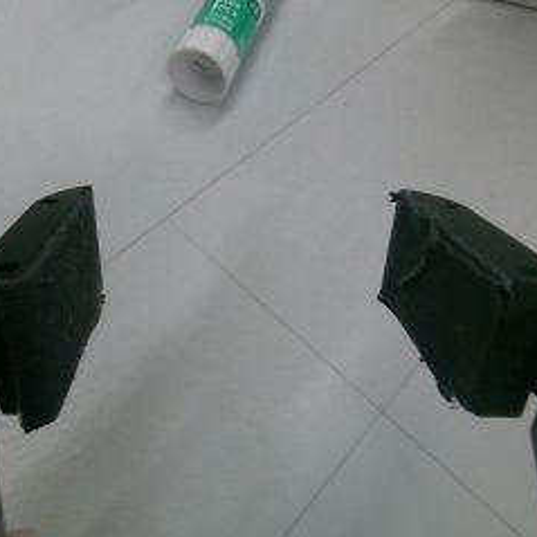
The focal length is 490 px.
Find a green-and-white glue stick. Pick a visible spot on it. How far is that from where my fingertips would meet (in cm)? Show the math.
Where the fingertips would meet: at (232, 248), depth ≈ 10.8 cm
Green-and-white glue stick: at (210, 52), depth ≈ 17.7 cm
Forward = object depth - fingertip depth = 17.7 - 10.8 = 6.9 cm
Right of the fingertips ≈ -0.5 cm
Down from the fingertips ≈ -7.4 cm
Total distance = √(forward² + right² + down²) = √(6.9² + (-0.5)² + (-7.4)²) = 10.1 cm
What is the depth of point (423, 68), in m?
0.219
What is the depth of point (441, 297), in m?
0.089
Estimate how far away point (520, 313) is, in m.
0.073
